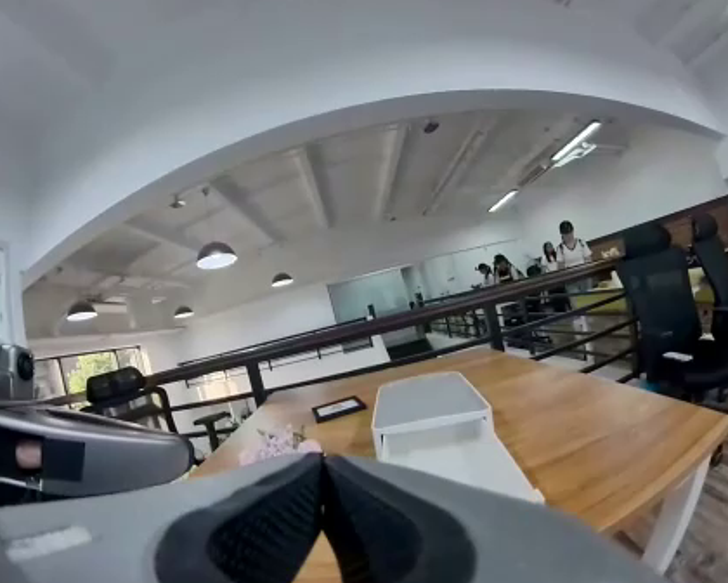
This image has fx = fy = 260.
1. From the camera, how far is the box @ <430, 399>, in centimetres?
About 50.0 centimetres from the camera.
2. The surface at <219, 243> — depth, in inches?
117.4 inches from the camera.
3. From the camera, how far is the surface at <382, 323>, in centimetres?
Roughly 130.9 centimetres from the viewpoint.
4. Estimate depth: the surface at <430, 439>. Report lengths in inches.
15.8 inches from the camera.
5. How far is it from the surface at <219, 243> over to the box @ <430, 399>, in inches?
Roughly 128.3 inches in a straight line.
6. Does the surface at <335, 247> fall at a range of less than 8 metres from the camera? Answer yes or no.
yes
